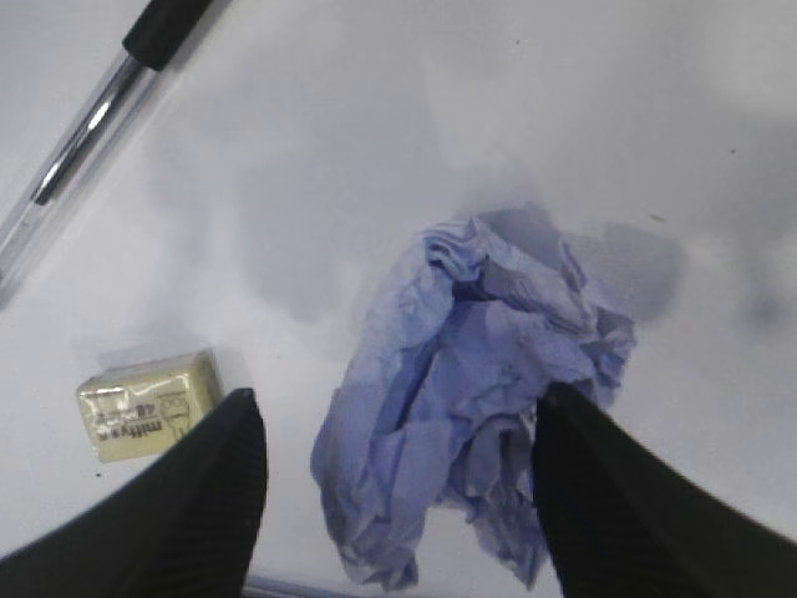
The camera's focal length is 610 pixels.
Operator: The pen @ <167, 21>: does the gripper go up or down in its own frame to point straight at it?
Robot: Up.
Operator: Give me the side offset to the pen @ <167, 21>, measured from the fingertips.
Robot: Left by 5.0 cm.
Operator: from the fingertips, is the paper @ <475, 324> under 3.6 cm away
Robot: Yes.
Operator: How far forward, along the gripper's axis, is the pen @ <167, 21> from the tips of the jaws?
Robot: 5.0 cm.
